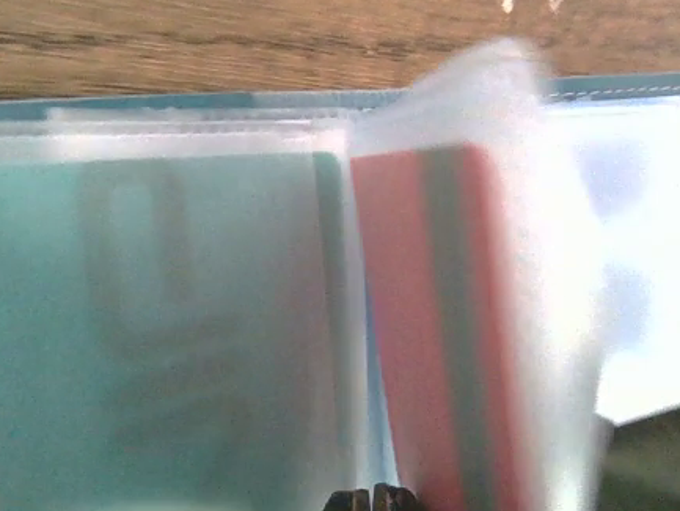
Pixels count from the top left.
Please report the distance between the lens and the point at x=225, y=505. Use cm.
About 11cm.
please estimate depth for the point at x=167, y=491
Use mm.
About 100mm.
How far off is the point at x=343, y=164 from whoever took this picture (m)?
About 0.11m.
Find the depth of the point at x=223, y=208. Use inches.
About 4in.
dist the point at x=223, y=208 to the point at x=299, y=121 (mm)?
About 19mm.
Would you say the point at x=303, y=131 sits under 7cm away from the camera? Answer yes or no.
No.
